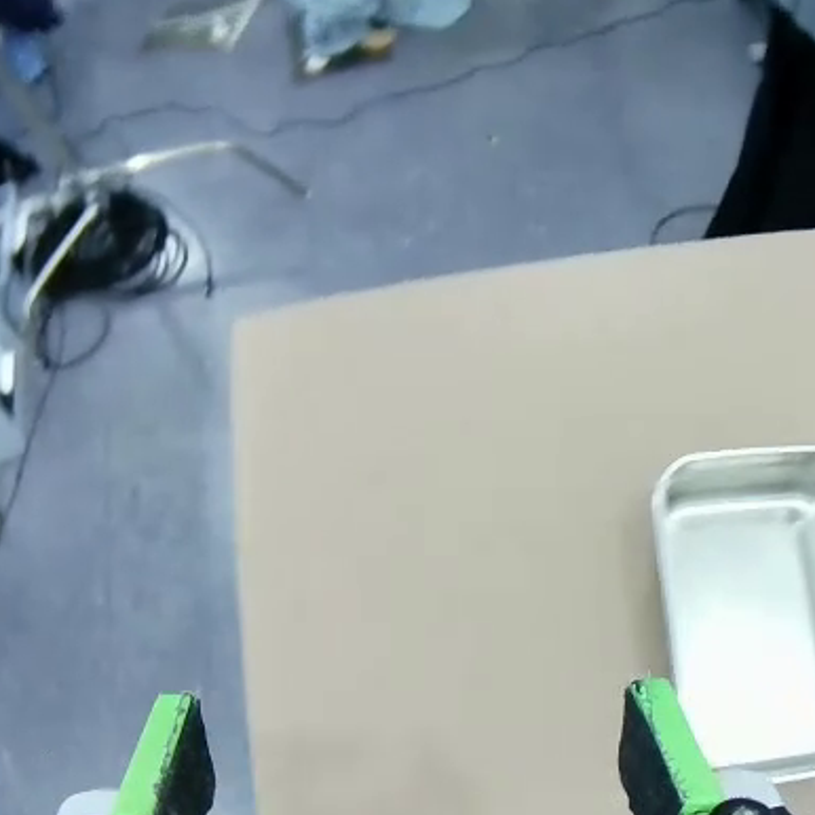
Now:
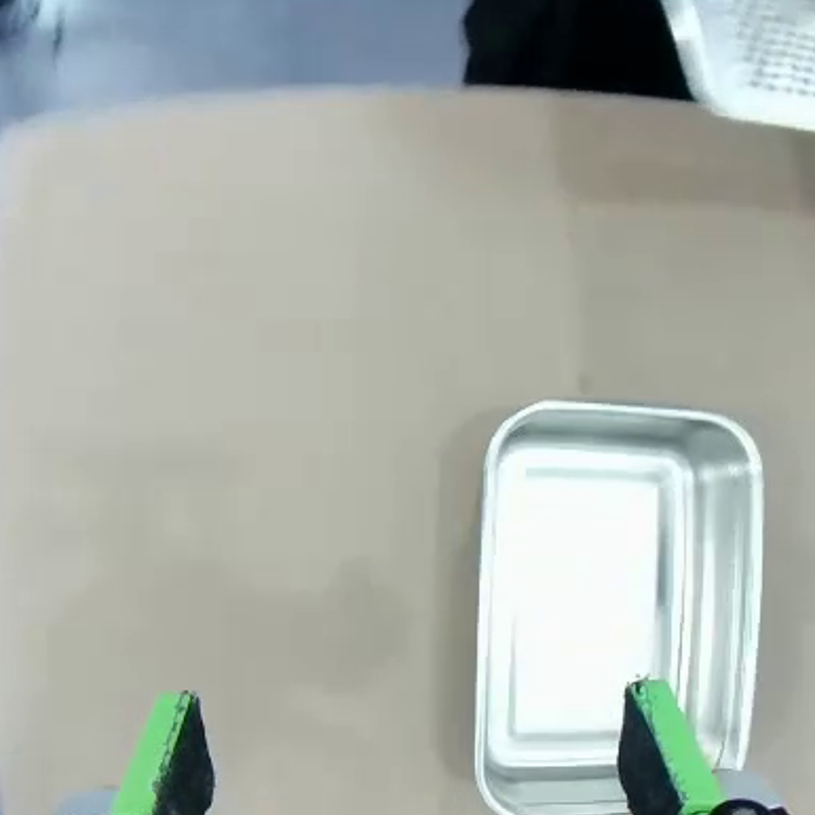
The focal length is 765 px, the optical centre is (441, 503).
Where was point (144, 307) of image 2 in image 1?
[372, 440]
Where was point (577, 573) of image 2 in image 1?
[741, 599]
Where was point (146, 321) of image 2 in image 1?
[375, 451]
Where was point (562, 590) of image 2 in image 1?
[732, 614]
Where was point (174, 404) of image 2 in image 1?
[405, 509]
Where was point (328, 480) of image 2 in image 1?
[534, 552]
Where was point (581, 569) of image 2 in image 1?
[744, 595]
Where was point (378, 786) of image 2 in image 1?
[601, 800]
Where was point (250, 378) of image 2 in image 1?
[463, 484]
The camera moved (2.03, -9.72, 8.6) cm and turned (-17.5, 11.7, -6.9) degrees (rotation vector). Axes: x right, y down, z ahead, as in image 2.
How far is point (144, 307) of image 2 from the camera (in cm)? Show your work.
In image 1: (372, 440)
Lens distortion: too large to triangulate
Depth by eye ≈ 35.2 cm
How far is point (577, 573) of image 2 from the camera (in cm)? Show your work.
In image 1: (741, 599)
Lens distortion: too large to triangulate
Depth by eye ≈ 36.9 cm
